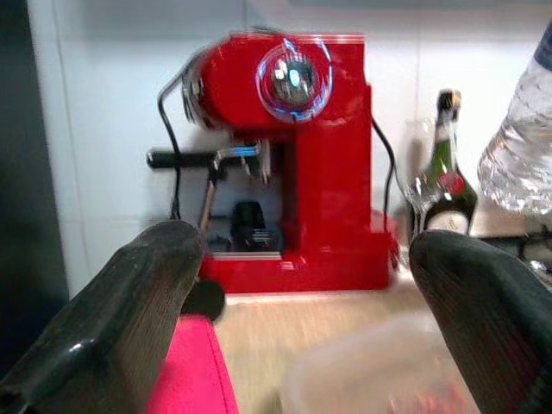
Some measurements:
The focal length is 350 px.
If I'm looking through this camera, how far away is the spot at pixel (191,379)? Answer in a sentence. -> From where the picture was taken, the spot at pixel (191,379) is about 6in away.
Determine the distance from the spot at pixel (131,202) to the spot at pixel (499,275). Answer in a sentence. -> As the crow flies, the spot at pixel (131,202) to the spot at pixel (499,275) is 22in.
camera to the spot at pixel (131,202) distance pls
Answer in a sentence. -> The picture puts the spot at pixel (131,202) at a depth of 22in.
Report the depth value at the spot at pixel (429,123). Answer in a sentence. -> As far as I can tell, the spot at pixel (429,123) is 21in from the camera.
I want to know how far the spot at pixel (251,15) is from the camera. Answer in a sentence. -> In camera coordinates, the spot at pixel (251,15) has a depth of 21in.
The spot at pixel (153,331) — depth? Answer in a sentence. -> Looking through the camera, the spot at pixel (153,331) is about 3in away.
